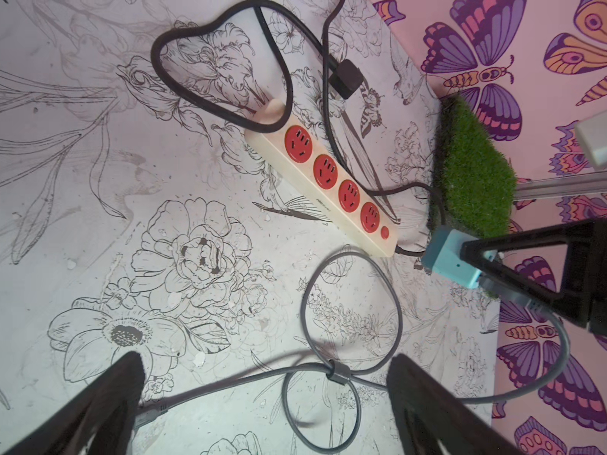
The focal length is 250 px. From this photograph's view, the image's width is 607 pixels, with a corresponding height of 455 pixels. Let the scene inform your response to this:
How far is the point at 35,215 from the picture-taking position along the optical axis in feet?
0.50

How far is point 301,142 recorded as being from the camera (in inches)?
10.65

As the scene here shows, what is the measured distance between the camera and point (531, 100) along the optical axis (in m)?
0.56

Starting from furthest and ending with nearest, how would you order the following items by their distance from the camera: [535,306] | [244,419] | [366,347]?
[366,347], [244,419], [535,306]

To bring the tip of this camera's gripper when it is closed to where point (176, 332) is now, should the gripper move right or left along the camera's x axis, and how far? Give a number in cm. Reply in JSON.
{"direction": "left", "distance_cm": 9.7}

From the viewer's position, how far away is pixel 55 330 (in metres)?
0.16

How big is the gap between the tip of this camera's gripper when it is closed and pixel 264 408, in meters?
0.21

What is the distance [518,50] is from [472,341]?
1.709ft

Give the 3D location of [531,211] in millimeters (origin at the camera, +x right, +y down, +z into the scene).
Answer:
(604, -43, 783)

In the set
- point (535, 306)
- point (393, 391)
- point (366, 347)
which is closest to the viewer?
point (393, 391)

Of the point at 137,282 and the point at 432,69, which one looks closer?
the point at 137,282

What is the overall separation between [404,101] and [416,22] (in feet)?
0.43

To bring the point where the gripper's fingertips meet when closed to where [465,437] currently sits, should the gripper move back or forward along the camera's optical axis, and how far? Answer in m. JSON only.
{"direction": "back", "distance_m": 0.028}

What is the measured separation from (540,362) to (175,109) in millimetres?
868

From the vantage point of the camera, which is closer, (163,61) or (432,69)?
(163,61)

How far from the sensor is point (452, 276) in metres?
0.25

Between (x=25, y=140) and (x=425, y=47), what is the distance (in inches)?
23.81

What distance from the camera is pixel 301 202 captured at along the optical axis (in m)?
0.31

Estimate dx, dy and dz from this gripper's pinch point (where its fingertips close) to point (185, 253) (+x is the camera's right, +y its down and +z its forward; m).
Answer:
(-0.093, -0.027, 0.123)

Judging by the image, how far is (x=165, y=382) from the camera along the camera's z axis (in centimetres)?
20.3

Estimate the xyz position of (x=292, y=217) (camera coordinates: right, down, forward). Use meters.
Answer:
(-0.015, -0.011, 0.299)

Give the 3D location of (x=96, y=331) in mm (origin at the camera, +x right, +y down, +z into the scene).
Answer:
(-155, 74, 173)

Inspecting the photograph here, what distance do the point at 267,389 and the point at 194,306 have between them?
11.9cm

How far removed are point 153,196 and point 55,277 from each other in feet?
0.28

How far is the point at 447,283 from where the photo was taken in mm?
542

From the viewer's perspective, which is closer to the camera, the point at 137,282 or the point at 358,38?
the point at 137,282

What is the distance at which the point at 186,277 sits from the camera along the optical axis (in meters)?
0.22
